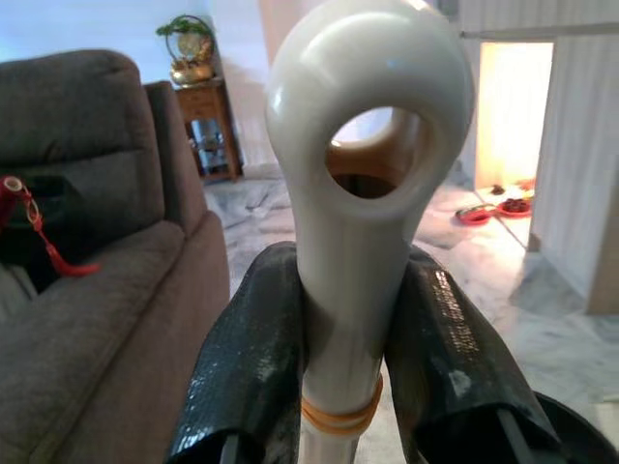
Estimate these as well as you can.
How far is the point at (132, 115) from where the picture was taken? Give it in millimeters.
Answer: 852 millimeters
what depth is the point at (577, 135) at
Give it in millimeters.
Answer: 1144 millimeters
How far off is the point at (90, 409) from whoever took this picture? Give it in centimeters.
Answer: 51.8 centimeters
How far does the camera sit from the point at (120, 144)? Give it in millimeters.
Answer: 843 millimeters
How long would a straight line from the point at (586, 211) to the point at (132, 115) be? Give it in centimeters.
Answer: 122.6 centimeters
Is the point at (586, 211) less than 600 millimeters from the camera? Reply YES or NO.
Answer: NO
